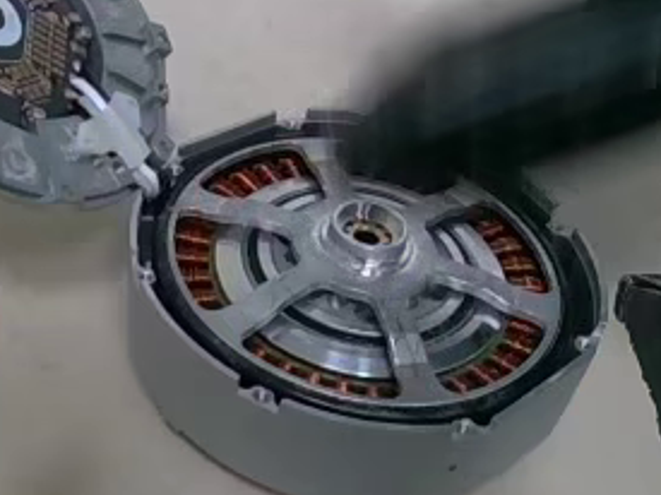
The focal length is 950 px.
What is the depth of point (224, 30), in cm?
28.2
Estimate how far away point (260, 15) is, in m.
0.291
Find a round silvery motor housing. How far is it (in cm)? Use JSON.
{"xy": [368, 347], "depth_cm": 16.6}
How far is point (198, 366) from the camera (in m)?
0.155
